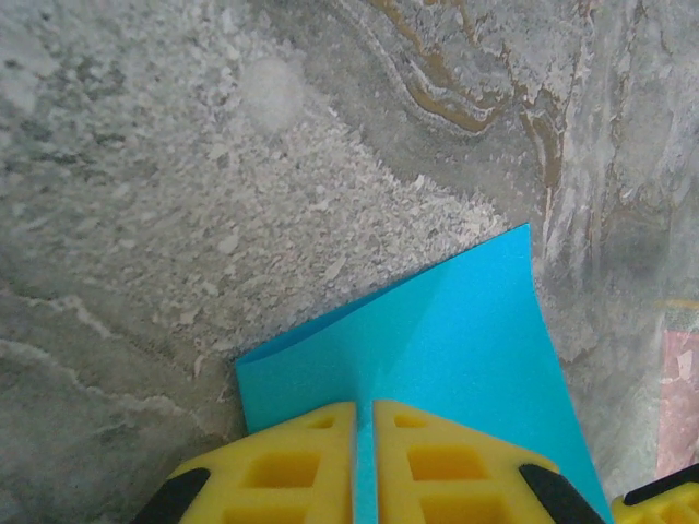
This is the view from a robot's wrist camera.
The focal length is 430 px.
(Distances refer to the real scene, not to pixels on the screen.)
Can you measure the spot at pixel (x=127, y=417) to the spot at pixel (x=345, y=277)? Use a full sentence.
The distance separating the spot at pixel (x=127, y=417) and the spot at pixel (x=345, y=277) is roughly 46 mm.
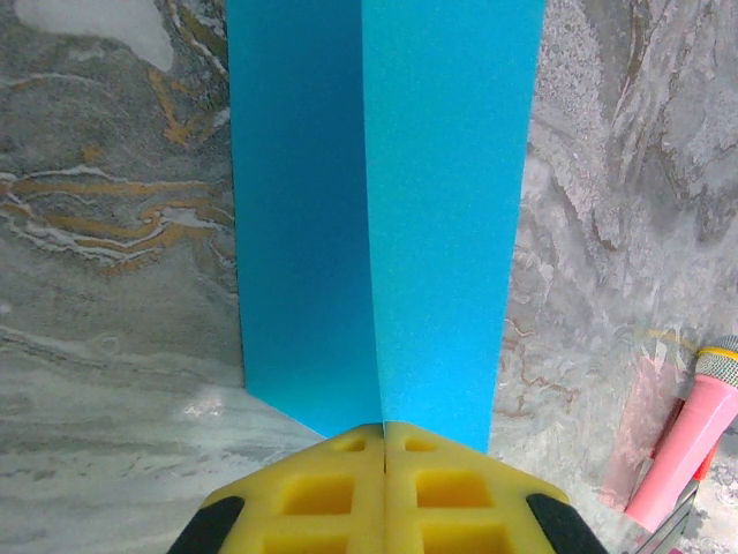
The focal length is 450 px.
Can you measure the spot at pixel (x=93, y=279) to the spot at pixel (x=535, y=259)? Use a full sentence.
The distance separating the spot at pixel (x=93, y=279) and the spot at pixel (x=535, y=259) is roughly 148 mm.
